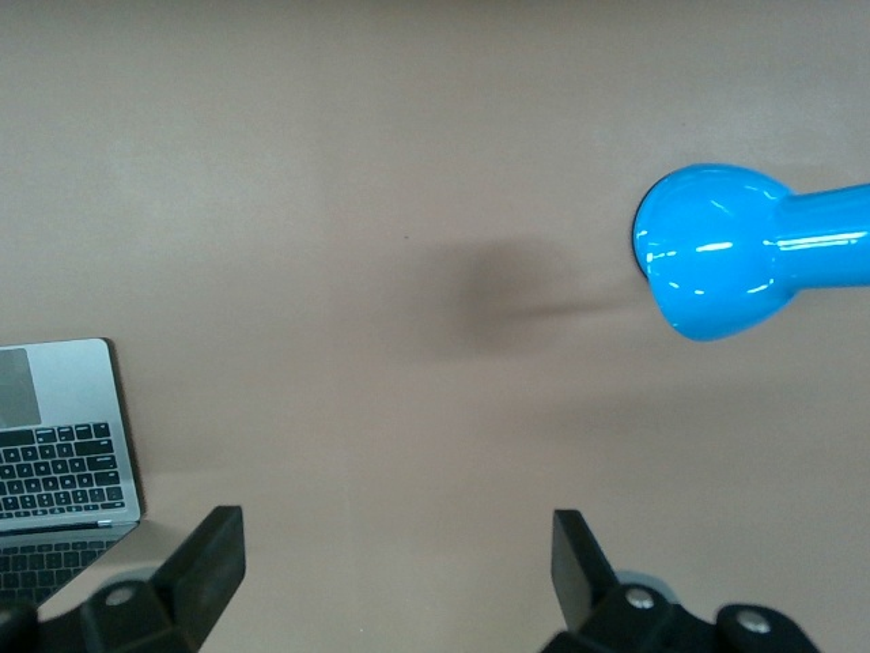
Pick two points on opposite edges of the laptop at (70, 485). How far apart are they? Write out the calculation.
True size ≈ 23.5 cm
Endpoints: (70, 340), (70, 578)
Size in the image = 578 - 340 = 238 px
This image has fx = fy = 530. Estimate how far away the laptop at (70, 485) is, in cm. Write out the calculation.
Distance = focal length · true size / size in the image = 530 · 23.5 / 238 = 52.3 cm
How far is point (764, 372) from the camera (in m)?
0.59
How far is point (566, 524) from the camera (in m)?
0.14
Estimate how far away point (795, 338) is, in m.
0.58
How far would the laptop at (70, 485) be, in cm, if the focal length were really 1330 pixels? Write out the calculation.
Distance = focal length · true size / size in the image = 1330 · 23.5 / 238 = 131.3 cm
